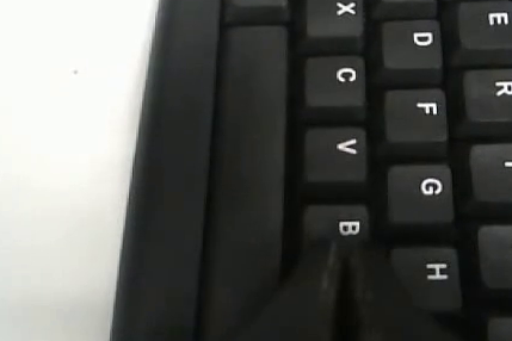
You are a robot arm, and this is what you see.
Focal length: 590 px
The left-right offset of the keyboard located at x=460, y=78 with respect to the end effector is 2.9 cm right.
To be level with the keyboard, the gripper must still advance 3.8 cm.
